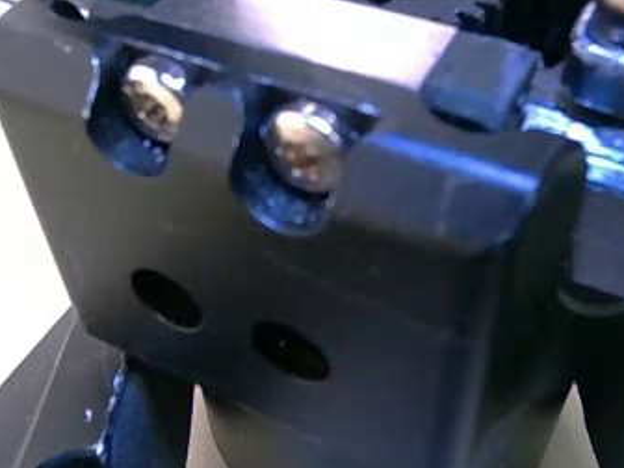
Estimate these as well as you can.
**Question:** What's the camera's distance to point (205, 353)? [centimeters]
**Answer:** Approximately 5.5 centimeters

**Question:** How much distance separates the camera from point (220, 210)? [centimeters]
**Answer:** Approximately 4.7 centimeters

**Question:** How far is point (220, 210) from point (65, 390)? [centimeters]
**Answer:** Approximately 2.8 centimeters

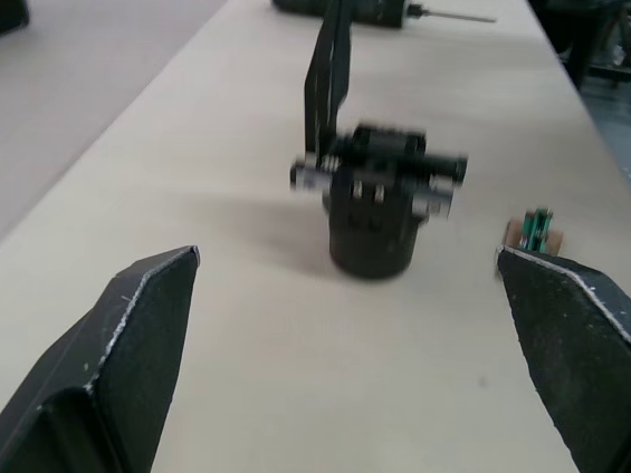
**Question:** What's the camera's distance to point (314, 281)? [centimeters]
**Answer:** Approximately 24.2 centimeters

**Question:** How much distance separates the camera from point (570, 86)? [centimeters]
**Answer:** Approximately 40.3 centimeters

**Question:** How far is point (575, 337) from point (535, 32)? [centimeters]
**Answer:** Approximately 53.6 centimeters

